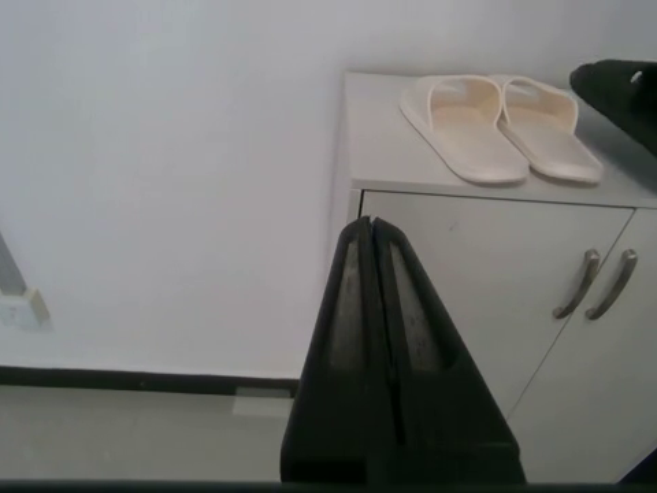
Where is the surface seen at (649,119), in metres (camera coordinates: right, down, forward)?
(0.227, -0.090, 0.310)

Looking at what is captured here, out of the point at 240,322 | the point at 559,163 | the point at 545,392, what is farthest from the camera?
the point at 240,322

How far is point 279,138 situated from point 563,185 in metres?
0.31

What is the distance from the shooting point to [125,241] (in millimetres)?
599

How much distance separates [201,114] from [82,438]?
0.58 metres

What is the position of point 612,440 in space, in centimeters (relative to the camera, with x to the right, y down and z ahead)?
(34.5, 23.6, 52.9)

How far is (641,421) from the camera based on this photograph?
19.63 inches

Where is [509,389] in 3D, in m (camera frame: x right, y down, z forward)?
(0.188, 0.148, 0.456)

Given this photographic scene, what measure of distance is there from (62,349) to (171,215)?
34.8 centimetres

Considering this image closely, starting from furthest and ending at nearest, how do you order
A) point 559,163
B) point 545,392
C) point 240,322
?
1. point 240,322
2. point 545,392
3. point 559,163

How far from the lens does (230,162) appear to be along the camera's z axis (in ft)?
1.75

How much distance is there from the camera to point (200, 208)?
1.869 feet

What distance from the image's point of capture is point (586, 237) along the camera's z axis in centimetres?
33.1

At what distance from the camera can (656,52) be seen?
18.94 inches

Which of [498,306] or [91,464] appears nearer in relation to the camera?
[498,306]

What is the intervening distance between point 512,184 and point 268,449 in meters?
0.63

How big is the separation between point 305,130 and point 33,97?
0.30m

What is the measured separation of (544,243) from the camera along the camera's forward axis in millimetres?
332

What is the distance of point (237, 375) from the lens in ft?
2.54

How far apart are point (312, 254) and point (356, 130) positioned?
0.29m

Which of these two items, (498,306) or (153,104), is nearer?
(498,306)

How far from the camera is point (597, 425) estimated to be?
0.50 metres

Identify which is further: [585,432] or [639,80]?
[585,432]
